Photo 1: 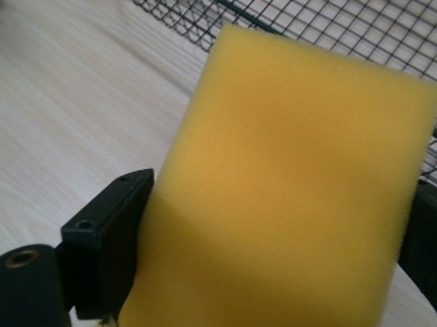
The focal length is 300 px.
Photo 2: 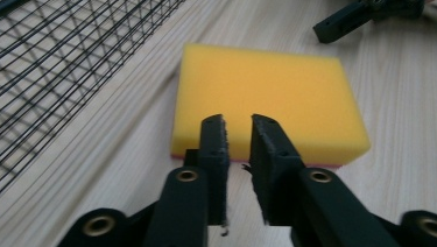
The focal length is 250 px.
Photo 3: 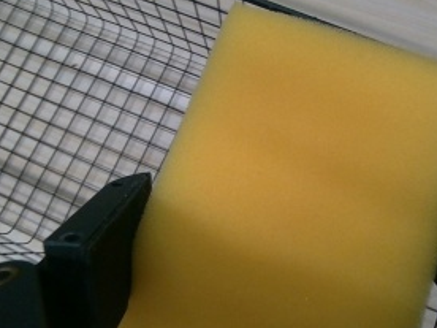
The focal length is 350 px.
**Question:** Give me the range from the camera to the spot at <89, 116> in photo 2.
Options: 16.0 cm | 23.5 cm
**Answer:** 16.0 cm

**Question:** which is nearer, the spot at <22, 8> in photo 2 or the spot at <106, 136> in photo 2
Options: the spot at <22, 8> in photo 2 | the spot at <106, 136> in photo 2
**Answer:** the spot at <106, 136> in photo 2

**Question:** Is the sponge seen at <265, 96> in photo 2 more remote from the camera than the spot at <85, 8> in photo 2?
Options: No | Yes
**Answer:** No

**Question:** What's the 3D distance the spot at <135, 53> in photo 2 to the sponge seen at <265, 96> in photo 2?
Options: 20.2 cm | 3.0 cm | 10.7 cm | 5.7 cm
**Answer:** 10.7 cm

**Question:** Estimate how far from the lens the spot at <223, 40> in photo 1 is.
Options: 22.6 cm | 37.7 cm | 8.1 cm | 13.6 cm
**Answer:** 8.1 cm

